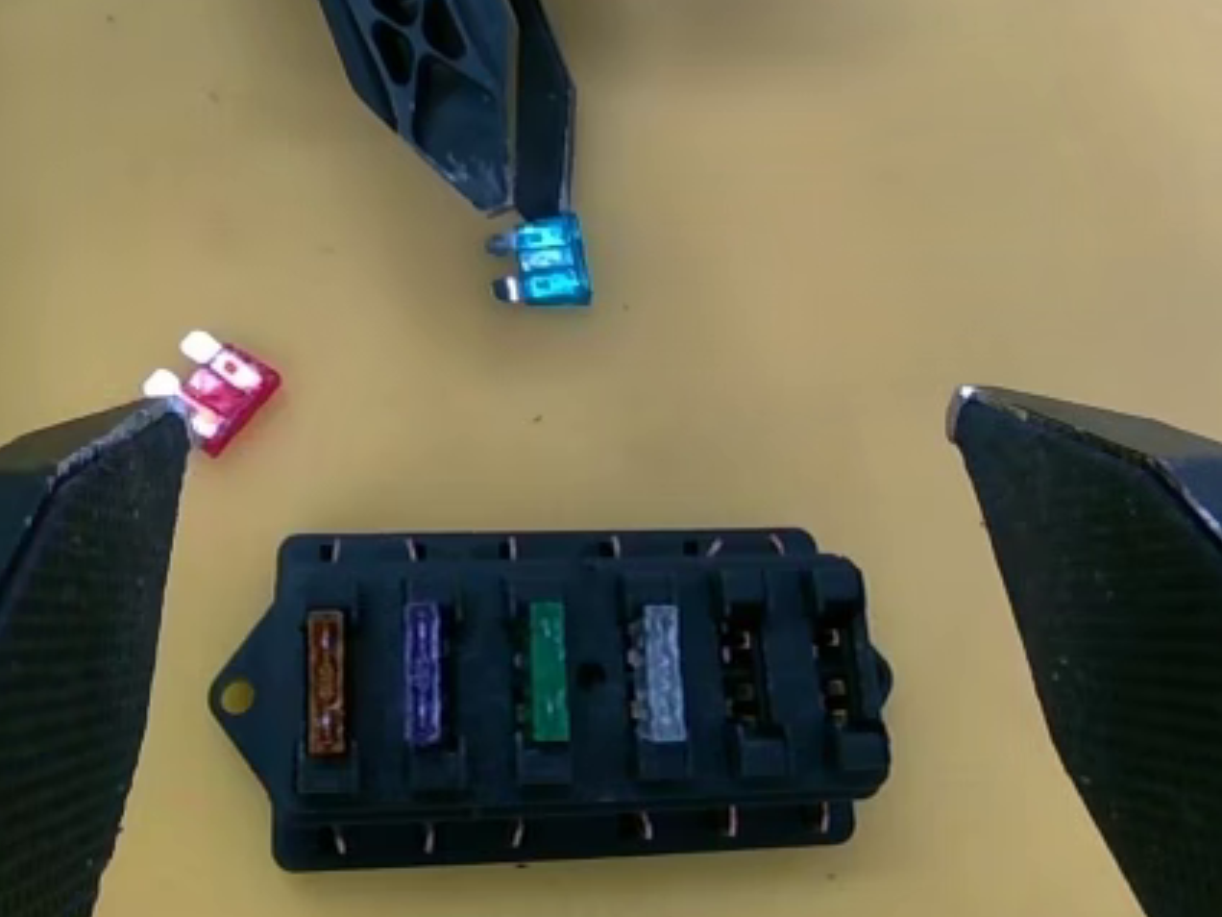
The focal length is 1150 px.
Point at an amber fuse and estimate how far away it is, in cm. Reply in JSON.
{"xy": [324, 679], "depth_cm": 15.7}
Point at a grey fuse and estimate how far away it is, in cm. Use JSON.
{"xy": [652, 667], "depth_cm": 16.2}
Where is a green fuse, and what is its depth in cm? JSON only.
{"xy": [546, 673], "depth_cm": 16.0}
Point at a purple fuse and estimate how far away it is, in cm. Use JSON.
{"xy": [422, 673], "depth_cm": 15.7}
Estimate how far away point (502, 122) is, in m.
0.190
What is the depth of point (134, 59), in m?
0.226
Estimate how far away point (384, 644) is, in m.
0.164
